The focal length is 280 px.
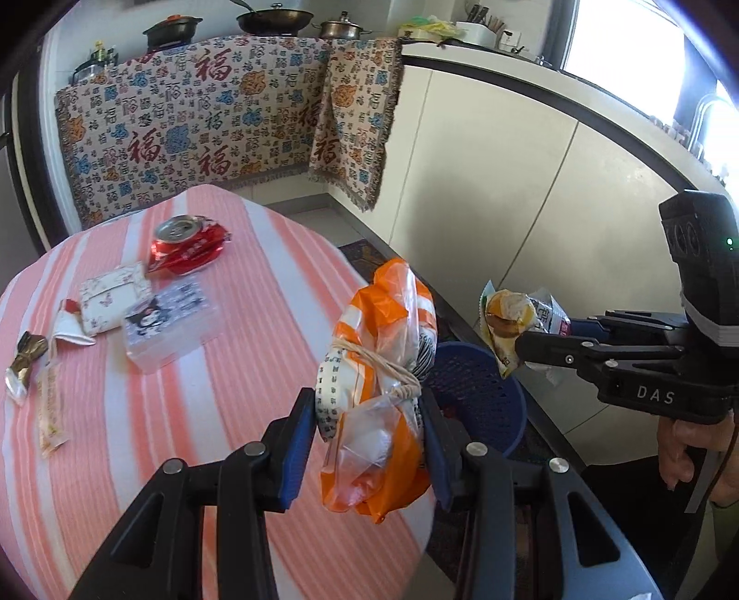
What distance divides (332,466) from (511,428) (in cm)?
50.9

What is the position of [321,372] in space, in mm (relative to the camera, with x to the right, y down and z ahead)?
(-16, 21, 108)

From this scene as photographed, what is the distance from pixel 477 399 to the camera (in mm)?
605

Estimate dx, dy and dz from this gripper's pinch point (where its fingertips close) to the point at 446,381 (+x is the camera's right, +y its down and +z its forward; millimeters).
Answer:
(193, 110, 498)

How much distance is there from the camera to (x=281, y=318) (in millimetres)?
241

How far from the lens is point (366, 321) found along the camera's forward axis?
11.6 cm

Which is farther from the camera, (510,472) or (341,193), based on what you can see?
(341,193)

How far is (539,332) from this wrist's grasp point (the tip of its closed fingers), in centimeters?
11.3

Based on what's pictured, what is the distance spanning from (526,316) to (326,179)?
104.8cm

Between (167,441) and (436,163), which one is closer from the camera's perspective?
(167,441)

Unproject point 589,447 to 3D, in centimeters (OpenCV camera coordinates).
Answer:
(59.6, 34.1, 51.0)

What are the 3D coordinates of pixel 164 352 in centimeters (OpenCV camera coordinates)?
(-16.0, 2.7, 18.5)

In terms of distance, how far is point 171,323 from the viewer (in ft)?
0.607

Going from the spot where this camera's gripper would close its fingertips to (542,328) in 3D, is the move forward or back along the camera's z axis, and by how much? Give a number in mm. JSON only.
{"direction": "forward", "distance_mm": 20}

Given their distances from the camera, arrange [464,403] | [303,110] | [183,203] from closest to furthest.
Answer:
[183,203] → [464,403] → [303,110]

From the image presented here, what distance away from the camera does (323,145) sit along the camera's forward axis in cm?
90.2

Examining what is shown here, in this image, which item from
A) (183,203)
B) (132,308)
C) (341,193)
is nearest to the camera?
(132,308)

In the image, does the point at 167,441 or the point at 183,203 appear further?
the point at 183,203

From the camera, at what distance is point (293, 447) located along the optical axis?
0.259 feet

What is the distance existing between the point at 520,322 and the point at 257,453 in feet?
0.511

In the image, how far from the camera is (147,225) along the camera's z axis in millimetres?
308

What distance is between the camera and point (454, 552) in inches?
18.33

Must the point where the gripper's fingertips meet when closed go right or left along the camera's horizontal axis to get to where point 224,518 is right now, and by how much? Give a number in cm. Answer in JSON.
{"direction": "left", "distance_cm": 3.2}

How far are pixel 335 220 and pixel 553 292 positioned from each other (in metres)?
0.966

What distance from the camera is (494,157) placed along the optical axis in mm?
513

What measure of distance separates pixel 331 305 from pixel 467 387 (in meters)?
0.480

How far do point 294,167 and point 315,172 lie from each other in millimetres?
107
